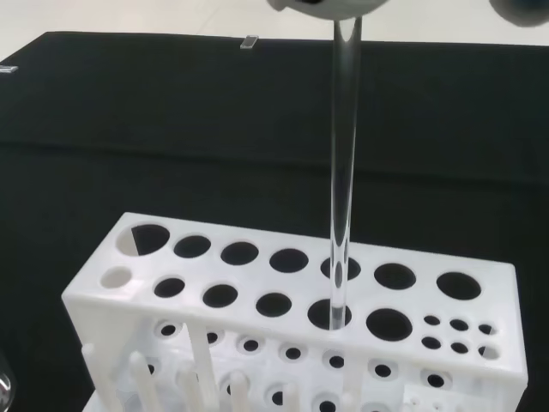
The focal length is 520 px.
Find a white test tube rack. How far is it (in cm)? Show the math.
Pixel: (283, 296)
Endpoints: (69, 312), (519, 312)
Size in pixels = 519 - 69 = 450 px
True size ≈ 22.8 cm
Distance = focal length · true size / size in pixels = 520 · 22.8 / 450 = 26.3 cm
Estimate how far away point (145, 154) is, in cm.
54.7
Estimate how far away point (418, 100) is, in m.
0.62
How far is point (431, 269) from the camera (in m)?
0.27
